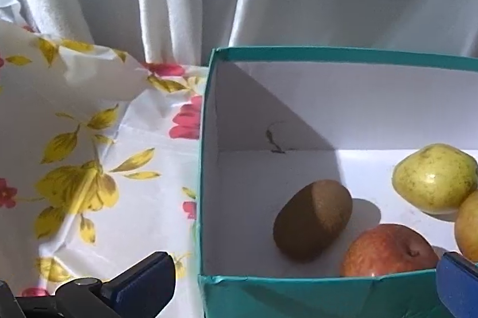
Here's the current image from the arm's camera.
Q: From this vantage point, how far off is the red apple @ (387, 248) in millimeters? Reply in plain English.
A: The depth of the red apple @ (387, 248) is 256 mm.
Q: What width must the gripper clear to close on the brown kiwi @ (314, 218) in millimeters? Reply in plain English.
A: The span of the brown kiwi @ (314, 218) from edge to edge is 44 mm.
